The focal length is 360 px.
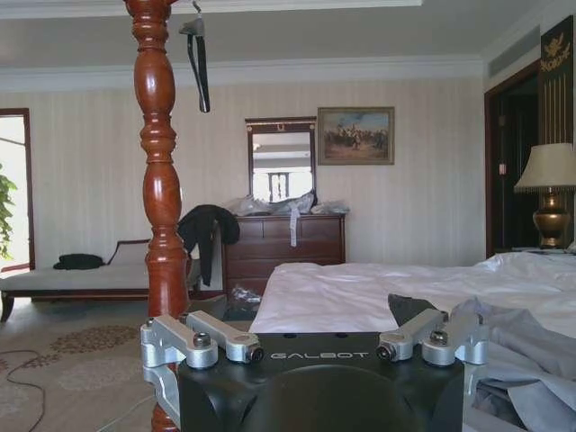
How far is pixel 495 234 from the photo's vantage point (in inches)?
145.11

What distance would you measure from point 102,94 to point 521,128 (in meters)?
4.419

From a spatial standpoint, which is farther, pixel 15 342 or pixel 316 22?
pixel 316 22

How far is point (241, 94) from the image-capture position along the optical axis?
3.805 meters

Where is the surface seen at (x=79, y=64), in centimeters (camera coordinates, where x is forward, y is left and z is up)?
(369.6, 221.1, 164.4)

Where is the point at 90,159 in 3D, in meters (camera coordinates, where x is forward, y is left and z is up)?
(3.838, 2.172, 0.663)

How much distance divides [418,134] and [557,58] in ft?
4.361

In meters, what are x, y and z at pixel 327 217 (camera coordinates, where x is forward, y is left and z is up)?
(3.333, -0.349, 0.031)

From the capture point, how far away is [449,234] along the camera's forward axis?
381.5 centimetres

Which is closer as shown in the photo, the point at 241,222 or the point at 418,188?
the point at 241,222

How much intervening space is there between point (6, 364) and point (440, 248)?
3.818 metres

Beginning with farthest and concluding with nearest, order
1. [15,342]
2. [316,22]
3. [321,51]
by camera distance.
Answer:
[321,51]
[316,22]
[15,342]

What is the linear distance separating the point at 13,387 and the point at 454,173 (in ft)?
13.224

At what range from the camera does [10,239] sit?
4900 mm

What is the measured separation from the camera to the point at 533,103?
3.560 m

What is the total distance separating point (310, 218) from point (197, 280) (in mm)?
1166

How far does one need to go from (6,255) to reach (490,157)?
6.264 meters

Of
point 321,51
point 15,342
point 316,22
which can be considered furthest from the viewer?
point 321,51

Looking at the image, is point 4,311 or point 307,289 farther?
point 4,311

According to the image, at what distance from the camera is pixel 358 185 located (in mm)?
3816

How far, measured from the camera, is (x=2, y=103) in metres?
3.844

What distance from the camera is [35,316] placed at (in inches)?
128.02

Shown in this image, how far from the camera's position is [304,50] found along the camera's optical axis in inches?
140.06
